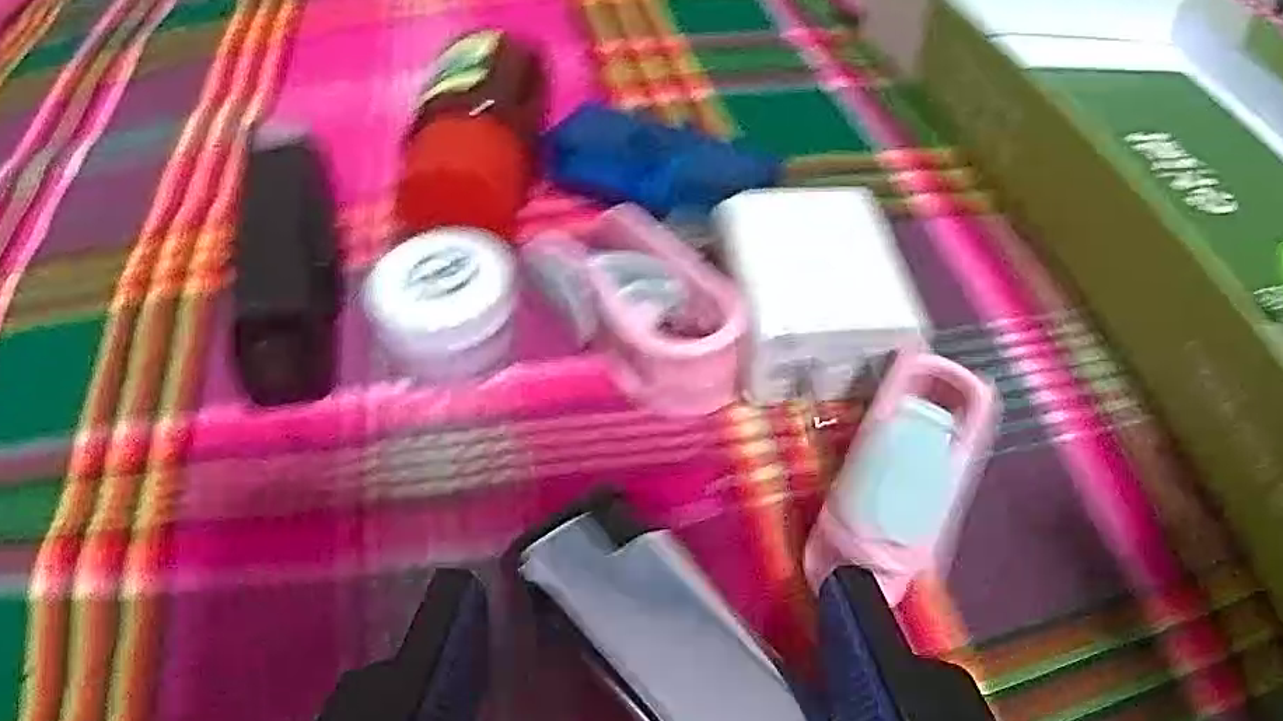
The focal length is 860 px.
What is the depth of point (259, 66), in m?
0.26
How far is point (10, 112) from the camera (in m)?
0.25
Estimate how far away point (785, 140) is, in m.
0.22
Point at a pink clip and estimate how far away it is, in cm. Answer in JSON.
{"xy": [667, 321], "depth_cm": 15.6}
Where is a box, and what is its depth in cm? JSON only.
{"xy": [1157, 132], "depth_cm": 23.0}
